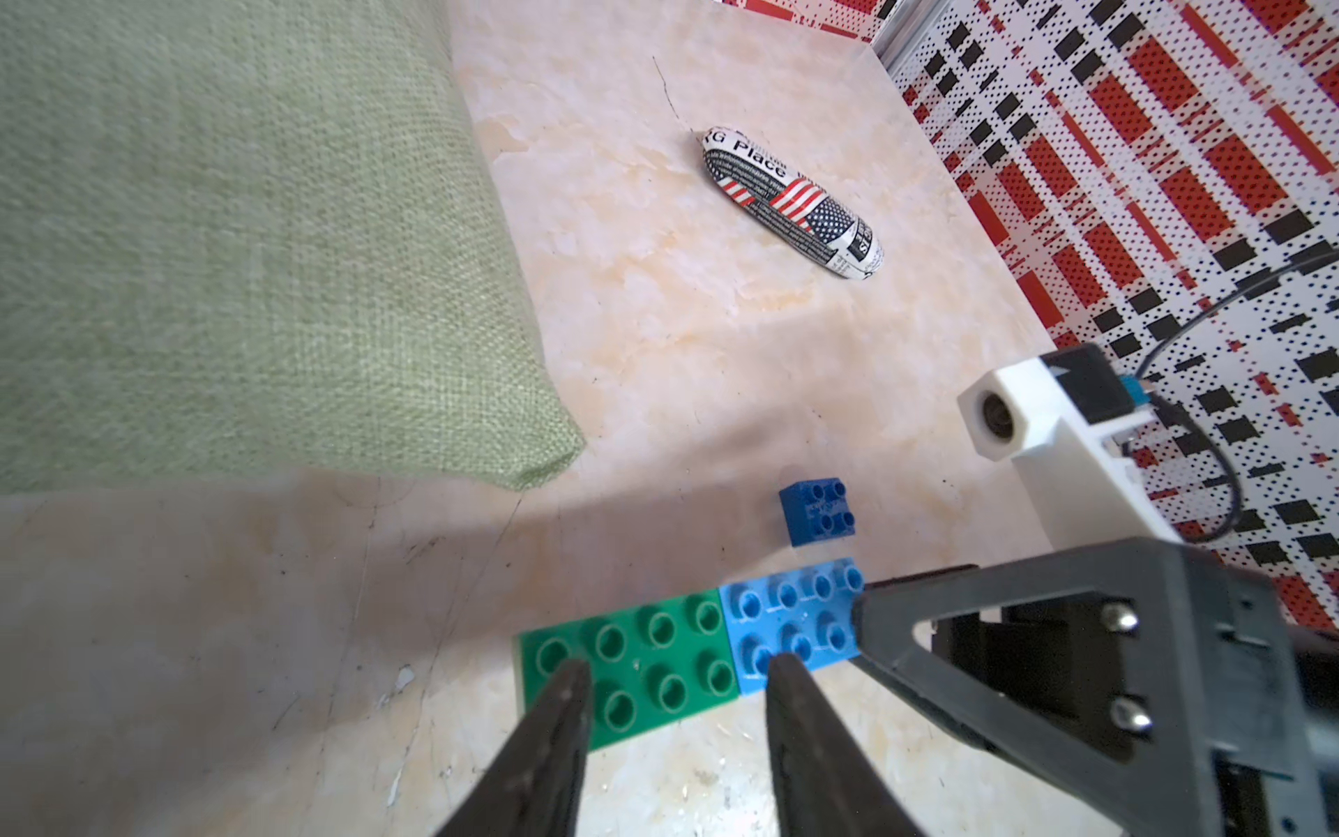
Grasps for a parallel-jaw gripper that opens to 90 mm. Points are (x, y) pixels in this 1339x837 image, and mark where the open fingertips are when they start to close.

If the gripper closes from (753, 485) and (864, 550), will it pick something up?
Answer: Yes

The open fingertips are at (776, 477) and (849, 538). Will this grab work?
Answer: Yes

